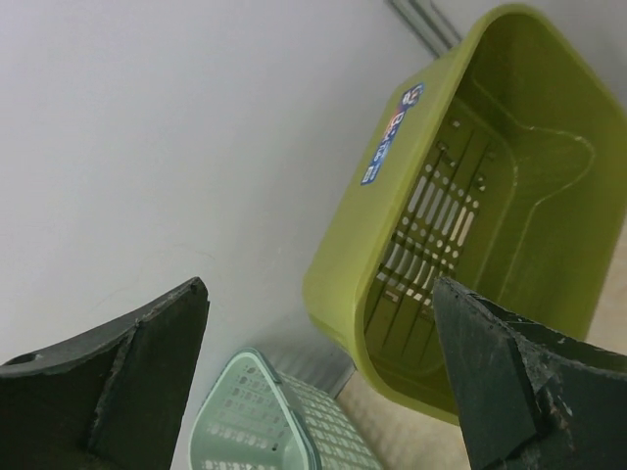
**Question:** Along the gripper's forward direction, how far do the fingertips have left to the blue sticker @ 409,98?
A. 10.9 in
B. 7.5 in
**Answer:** A

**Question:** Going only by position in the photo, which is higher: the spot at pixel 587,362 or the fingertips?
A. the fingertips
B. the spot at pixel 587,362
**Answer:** A

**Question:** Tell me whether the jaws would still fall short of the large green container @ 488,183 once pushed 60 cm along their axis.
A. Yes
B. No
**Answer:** B

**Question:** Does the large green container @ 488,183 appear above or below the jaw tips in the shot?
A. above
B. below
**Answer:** A

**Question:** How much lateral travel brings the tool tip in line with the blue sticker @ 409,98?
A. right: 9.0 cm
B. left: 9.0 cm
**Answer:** A

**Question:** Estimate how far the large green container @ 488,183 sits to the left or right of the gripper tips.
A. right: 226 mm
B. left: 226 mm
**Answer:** A

